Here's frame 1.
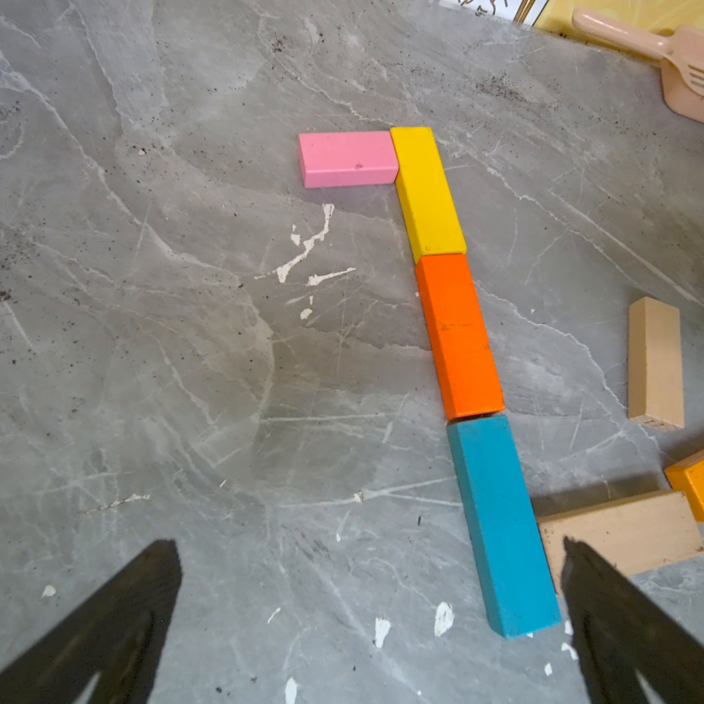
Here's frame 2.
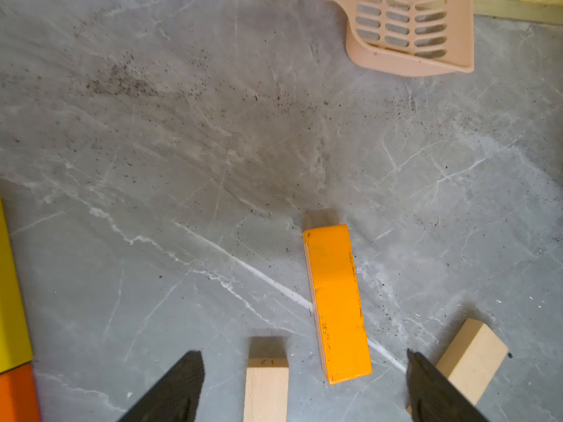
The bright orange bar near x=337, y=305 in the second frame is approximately 3.0 centimetres in width.
